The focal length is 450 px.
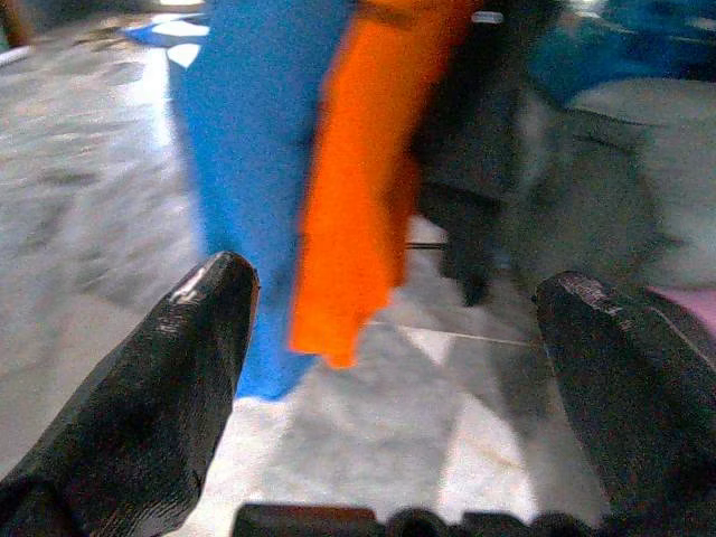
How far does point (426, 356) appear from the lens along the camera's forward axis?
1.009 metres

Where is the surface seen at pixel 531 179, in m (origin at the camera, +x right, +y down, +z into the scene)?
(0.376, -0.180, 0.976)

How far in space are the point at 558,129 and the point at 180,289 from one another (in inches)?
37.98

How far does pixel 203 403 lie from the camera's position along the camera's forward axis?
0.070 meters

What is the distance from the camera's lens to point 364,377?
37.85 inches

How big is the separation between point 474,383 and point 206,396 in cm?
96.7

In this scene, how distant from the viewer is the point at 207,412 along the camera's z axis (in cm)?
7.2

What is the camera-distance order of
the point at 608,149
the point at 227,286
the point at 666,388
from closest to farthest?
1. the point at 666,388
2. the point at 227,286
3. the point at 608,149

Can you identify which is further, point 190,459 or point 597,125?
point 597,125

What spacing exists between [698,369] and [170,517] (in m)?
0.080

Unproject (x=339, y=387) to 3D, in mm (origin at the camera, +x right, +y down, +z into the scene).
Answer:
(-37, 257, 941)

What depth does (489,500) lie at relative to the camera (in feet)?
2.636

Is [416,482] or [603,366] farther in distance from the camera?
[416,482]

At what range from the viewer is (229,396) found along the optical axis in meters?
0.084

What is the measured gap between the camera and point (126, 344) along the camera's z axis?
0.070 meters

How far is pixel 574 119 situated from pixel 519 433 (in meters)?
0.616

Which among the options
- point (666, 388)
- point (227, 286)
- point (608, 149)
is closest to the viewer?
point (666, 388)

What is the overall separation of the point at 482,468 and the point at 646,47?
2.736 feet

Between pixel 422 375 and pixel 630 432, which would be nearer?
pixel 630 432

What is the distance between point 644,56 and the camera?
33.13 inches

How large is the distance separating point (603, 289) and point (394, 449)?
0.844m

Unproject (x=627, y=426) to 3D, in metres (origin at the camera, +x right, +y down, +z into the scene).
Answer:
(0.043, 0.026, 0.072)

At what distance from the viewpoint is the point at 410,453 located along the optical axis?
851 millimetres
